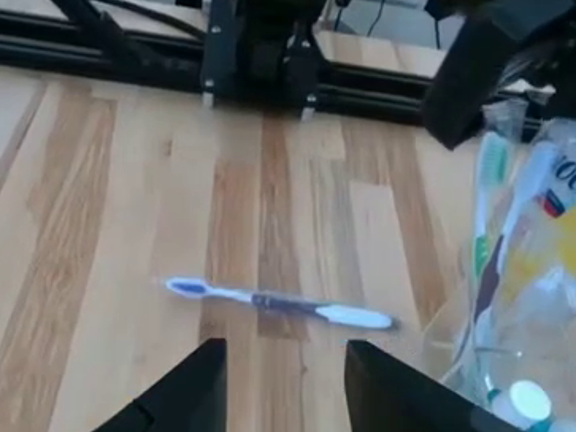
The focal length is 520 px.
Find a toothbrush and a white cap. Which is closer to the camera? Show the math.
Toothbrush: pixel (341, 315), depth ≈ 40.4 cm
White cap: pixel (521, 405), depth ≈ 27.2 cm
Depths: 27.2 < 40.4
Answer: white cap
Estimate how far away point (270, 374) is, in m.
0.37
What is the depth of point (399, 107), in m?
0.57
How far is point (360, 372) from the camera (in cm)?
9.0
